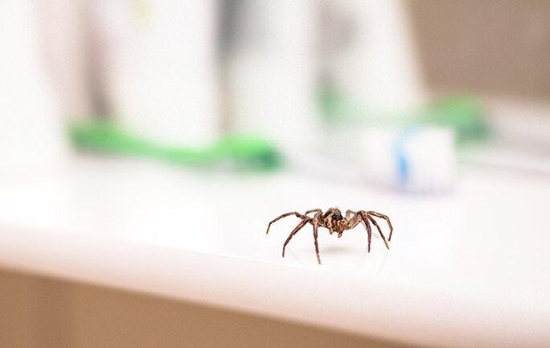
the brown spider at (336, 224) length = 35 millimetres
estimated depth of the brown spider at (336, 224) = 301 millimetres
